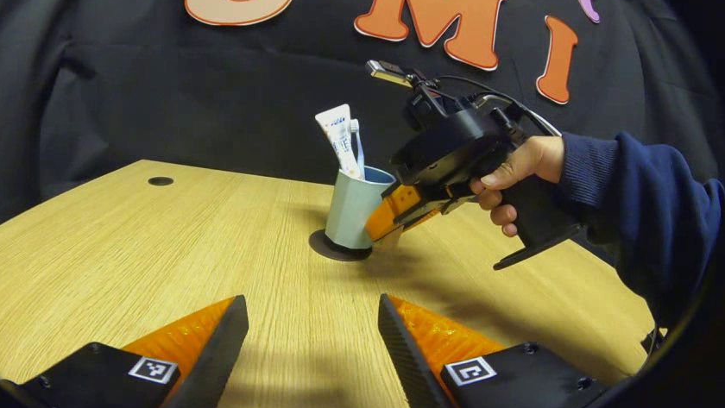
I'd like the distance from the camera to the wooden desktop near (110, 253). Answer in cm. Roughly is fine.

The depth is 22 centimeters.

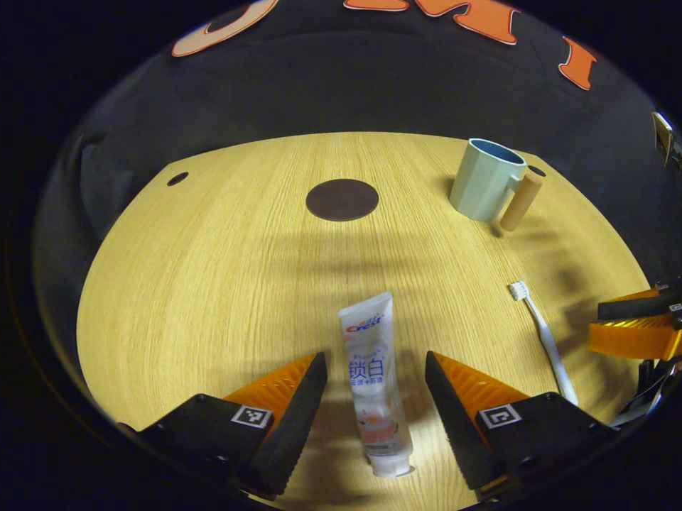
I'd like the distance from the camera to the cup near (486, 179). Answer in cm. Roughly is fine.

The depth is 21 centimeters.

